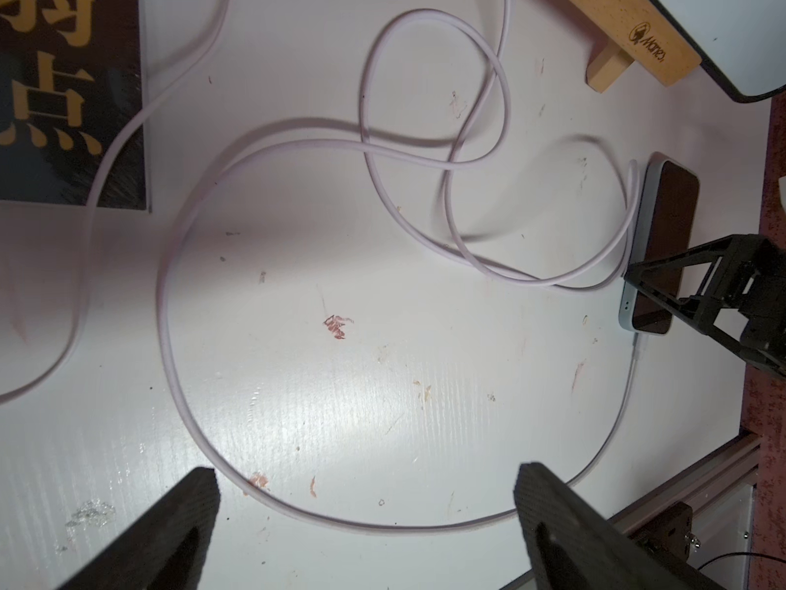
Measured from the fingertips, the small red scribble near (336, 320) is 11 centimeters away.
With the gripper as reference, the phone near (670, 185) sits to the right.
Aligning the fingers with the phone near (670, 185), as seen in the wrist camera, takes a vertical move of 3 centimeters up.
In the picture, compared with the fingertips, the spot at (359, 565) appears lower.
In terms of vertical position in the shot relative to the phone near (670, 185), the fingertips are further down.
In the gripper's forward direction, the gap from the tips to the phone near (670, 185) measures 25 centimeters.
